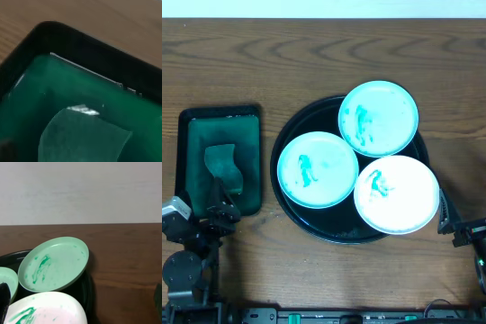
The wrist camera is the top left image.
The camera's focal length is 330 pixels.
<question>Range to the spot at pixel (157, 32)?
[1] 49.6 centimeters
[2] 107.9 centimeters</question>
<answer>[1]</answer>
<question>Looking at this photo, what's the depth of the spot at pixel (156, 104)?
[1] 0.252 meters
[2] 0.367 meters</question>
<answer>[2]</answer>
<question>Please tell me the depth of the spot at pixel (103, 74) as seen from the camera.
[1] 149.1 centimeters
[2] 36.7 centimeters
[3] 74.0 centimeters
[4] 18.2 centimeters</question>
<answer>[2]</answer>
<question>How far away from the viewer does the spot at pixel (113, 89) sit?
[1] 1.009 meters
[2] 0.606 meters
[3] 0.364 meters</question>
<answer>[3]</answer>
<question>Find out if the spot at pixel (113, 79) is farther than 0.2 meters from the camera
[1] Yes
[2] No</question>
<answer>[1]</answer>
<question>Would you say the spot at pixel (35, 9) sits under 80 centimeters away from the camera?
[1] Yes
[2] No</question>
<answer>[1]</answer>
